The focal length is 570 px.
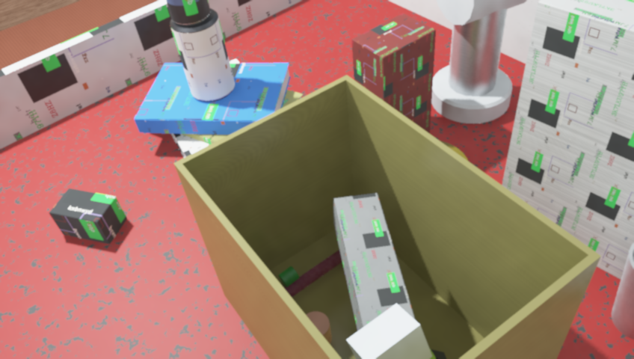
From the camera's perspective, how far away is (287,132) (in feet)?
1.90

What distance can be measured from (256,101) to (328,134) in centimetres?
24.1

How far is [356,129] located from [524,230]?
0.733 ft

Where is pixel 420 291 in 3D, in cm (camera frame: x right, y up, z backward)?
(11.9, -12.8, -65.2)

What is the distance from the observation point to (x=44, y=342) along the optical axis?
25.85 inches

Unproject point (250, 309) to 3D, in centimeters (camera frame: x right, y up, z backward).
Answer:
(-6.6, -12.8, -56.1)

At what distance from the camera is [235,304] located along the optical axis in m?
0.64

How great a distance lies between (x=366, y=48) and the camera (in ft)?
2.31

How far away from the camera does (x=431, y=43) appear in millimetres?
726

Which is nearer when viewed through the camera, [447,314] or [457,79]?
[447,314]

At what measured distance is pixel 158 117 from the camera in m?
0.82

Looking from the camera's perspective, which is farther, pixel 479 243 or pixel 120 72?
pixel 120 72

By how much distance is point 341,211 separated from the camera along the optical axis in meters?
0.56

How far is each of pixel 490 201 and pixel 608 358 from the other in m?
0.24

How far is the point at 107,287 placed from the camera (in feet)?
2.30

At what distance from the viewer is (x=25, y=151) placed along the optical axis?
2.965 feet

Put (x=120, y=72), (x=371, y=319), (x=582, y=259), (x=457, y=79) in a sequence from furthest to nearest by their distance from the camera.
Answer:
(x=120, y=72) > (x=457, y=79) > (x=371, y=319) > (x=582, y=259)

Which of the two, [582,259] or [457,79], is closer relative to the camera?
[582,259]

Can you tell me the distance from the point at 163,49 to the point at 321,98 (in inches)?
21.08

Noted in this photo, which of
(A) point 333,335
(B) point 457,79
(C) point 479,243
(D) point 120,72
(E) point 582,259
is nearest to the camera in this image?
(E) point 582,259

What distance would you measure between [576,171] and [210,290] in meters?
0.43

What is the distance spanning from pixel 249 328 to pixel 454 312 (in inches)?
8.99

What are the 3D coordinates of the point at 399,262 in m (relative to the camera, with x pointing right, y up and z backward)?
(0.099, -0.099, -0.683)
